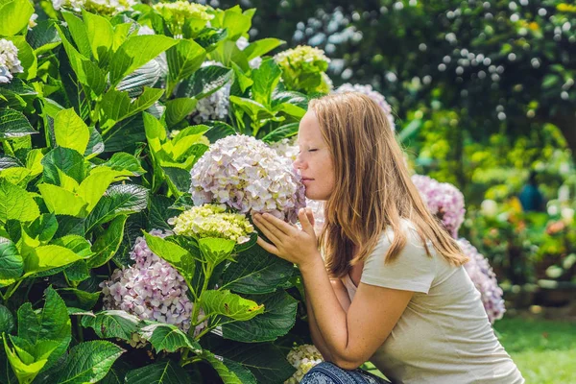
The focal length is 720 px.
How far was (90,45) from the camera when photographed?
206 centimetres

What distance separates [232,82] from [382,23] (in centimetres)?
348

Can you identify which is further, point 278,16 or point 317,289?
point 278,16

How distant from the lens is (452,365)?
2.04 meters

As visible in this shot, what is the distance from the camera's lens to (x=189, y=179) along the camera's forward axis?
1951mm

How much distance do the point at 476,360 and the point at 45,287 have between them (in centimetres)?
121

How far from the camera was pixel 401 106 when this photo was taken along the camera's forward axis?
611cm

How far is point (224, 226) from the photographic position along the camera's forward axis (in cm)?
166

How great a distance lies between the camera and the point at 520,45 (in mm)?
5566

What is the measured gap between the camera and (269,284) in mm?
1840

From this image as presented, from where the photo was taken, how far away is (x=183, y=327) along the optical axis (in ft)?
5.91

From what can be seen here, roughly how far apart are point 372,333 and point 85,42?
1155mm

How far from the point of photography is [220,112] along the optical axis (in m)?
2.43

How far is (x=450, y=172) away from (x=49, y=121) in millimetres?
8162

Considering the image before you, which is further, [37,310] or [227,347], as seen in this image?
[227,347]

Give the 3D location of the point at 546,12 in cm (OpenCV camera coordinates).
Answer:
(201, -140, 558)

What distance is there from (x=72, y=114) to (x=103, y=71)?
26 centimetres

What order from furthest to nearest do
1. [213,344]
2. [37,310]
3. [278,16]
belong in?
1. [278,16]
2. [213,344]
3. [37,310]

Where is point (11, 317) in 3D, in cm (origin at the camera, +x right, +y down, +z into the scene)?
(-62, 28, 162)

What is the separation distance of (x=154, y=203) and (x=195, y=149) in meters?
0.21

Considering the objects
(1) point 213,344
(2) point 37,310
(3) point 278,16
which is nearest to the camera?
(2) point 37,310

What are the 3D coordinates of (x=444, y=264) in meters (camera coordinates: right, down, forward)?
(0.44, 0.20, 2.02)

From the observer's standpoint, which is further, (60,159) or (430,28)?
(430,28)
